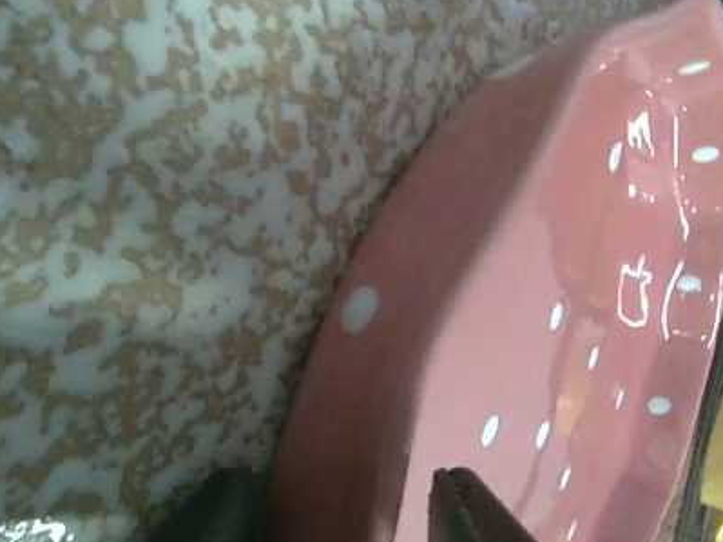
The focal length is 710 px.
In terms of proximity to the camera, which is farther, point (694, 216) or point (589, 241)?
point (694, 216)

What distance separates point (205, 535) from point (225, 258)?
1.23 inches

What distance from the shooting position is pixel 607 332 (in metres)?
0.184

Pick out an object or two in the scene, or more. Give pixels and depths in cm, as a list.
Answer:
- speckled plate [86, 178]: 6.6 cm
- pink plate [577, 269]: 15.7 cm

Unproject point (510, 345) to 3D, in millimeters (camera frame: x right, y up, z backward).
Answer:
(29, -14, -140)

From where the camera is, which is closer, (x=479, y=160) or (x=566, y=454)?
(x=479, y=160)

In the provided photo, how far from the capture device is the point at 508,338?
138 mm

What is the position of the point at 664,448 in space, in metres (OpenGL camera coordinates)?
(0.090, -0.053, -0.215)

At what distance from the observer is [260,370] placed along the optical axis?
96 millimetres

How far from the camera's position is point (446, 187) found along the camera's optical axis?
95 millimetres

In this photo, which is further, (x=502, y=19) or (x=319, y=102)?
(x=502, y=19)

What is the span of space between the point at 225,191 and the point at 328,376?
2.7 centimetres

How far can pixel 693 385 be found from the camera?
0.211 meters

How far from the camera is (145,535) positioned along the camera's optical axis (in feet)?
0.283

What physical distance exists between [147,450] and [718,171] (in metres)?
0.159

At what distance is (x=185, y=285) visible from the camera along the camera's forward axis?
0.081 meters

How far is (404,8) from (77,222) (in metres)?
0.058

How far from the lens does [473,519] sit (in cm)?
7.7
